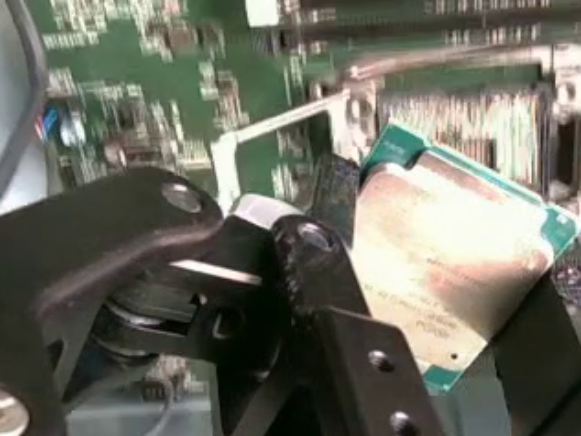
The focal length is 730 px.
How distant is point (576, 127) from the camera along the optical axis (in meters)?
0.243

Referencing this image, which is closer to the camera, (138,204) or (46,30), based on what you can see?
(138,204)

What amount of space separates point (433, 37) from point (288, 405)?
0.570ft

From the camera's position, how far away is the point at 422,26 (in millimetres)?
237

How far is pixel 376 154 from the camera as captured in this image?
0.148 meters

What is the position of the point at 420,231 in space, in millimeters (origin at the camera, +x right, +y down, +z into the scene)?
(26, 3, 142)

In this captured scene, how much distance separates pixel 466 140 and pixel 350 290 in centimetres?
15.8

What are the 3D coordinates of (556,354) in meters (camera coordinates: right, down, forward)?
(0.050, 0.025, 0.129)

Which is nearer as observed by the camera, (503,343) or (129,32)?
(503,343)

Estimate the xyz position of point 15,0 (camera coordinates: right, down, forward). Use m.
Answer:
(-0.084, -0.066, 0.244)

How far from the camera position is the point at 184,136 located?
26.2 cm

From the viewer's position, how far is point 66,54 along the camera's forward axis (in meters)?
0.256

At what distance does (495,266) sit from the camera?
14.3 centimetres

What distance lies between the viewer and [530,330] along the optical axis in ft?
0.463

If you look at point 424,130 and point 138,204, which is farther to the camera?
point 424,130

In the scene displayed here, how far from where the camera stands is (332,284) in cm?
10.6

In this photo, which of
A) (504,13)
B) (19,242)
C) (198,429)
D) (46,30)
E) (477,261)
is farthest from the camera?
(198,429)

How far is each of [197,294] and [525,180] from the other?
17.3cm

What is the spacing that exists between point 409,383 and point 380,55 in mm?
174

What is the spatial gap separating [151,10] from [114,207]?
16.0 cm

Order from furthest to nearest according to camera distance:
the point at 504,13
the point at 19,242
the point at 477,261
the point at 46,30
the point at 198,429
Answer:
the point at 198,429 → the point at 46,30 → the point at 504,13 → the point at 477,261 → the point at 19,242

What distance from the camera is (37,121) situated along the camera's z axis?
0.791ft

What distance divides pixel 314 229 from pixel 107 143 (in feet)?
0.503
